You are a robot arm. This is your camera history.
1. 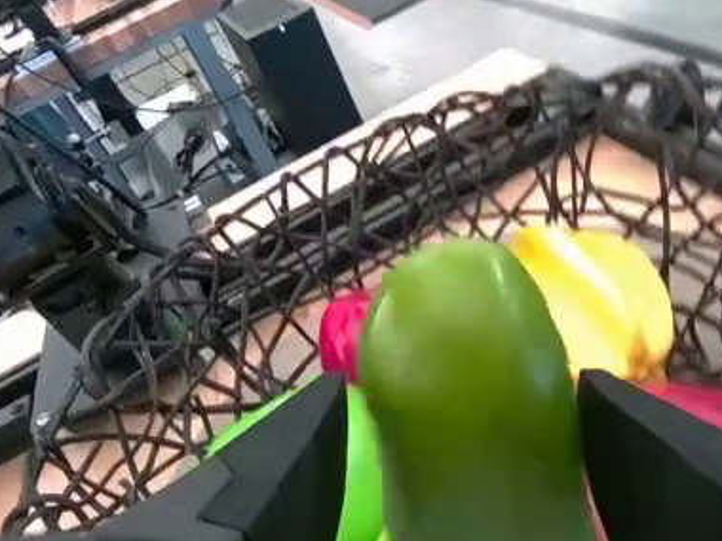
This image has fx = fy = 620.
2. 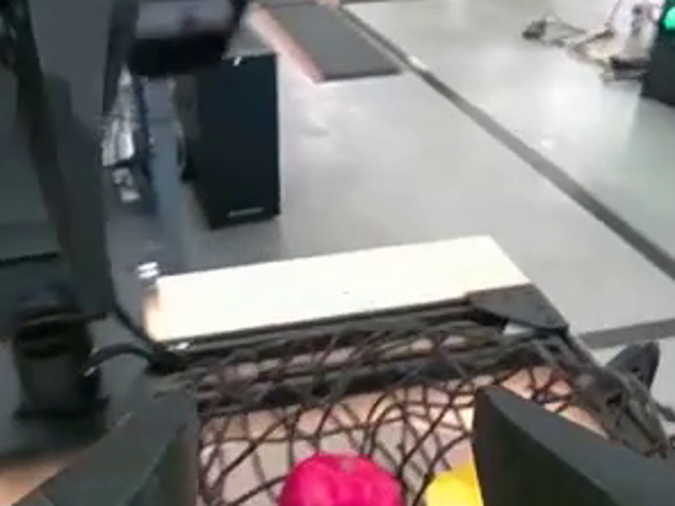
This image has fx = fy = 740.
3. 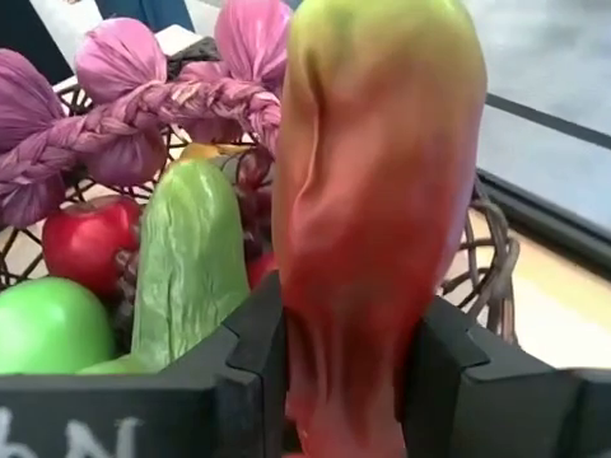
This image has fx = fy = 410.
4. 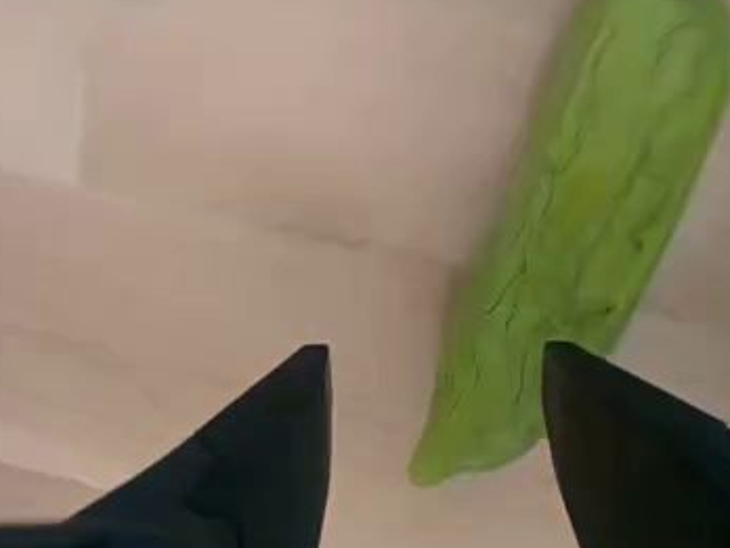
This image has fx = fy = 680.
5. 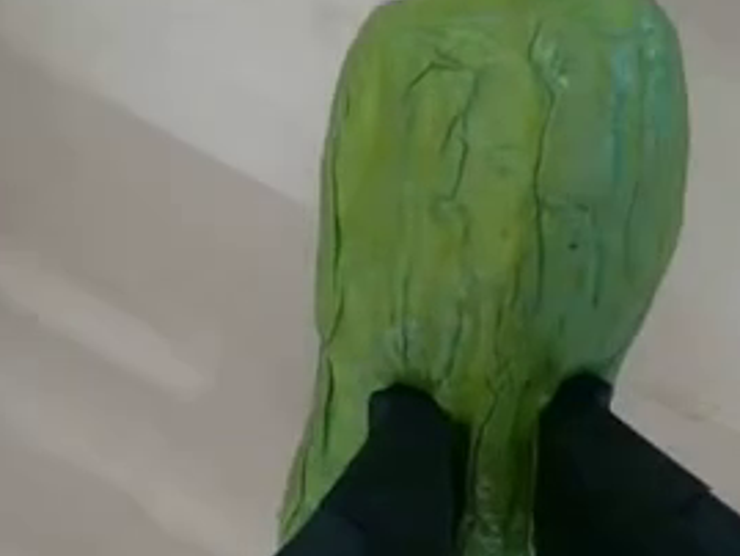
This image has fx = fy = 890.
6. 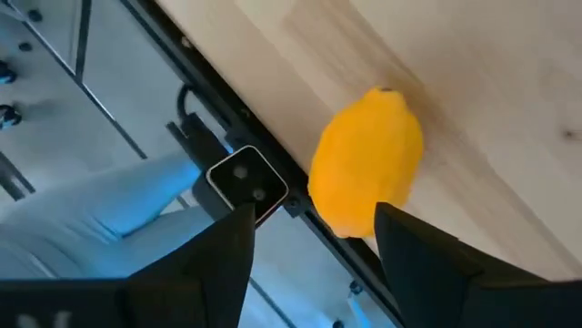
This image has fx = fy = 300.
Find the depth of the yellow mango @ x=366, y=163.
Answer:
Roughly 11.9 centimeters.
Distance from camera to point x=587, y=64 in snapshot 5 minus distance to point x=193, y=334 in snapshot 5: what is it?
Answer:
Looks like -12.8 centimeters.
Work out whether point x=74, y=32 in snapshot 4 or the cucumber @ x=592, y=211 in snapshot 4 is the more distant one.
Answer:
My answer is point x=74, y=32 in snapshot 4.
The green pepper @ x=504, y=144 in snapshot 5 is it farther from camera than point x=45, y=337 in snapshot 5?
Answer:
Nope.
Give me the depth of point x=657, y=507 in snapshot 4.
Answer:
That's 7.1 centimeters.
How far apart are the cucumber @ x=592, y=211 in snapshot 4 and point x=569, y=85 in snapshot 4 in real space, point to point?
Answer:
I get 2.7 centimeters.
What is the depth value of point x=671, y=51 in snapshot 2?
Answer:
Looks like 332.7 centimeters.
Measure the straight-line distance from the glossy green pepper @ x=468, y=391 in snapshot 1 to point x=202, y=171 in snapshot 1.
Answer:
191.8 centimeters
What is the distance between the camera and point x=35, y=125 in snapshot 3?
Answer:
Estimated at 19.9 centimeters.
